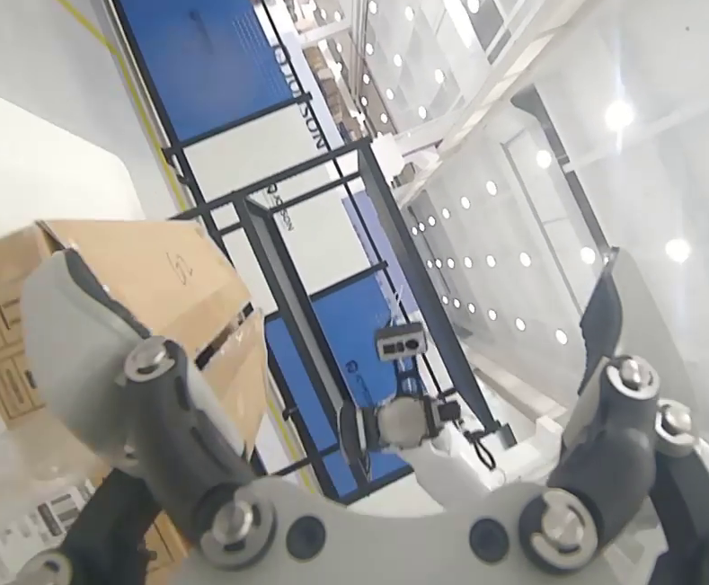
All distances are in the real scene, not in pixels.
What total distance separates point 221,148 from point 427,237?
165.79 inches

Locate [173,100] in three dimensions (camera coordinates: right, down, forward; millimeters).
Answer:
(-1330, -1402, 3111)

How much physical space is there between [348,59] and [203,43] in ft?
11.244

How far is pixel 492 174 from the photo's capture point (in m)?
6.427

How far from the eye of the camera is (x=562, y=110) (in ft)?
18.375

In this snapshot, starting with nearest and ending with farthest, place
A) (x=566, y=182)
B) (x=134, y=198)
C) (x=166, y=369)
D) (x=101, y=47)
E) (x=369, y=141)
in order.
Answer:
(x=166, y=369), (x=134, y=198), (x=369, y=141), (x=101, y=47), (x=566, y=182)

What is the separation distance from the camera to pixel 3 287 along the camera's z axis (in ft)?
0.828

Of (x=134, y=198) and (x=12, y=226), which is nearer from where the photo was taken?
(x=12, y=226)

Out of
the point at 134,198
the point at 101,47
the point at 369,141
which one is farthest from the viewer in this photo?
the point at 101,47

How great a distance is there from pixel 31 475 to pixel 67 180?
0.504 m

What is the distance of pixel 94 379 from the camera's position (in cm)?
8.8

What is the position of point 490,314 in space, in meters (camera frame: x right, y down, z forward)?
(2.194, 0.373, 6.899)

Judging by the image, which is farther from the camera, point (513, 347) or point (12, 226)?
point (513, 347)

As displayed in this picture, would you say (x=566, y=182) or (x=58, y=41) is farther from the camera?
(x=566, y=182)

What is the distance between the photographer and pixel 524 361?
6.937m

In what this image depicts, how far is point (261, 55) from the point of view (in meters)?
3.034

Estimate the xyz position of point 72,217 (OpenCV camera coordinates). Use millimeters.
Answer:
(-378, -101, 597)

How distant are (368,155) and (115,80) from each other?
8.417ft

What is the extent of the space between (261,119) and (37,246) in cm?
316.4

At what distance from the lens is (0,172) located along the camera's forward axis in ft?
1.576

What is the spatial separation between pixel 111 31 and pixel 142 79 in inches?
15.17

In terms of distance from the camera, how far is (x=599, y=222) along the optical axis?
6014 millimetres

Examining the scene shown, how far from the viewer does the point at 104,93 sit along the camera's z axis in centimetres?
252.7
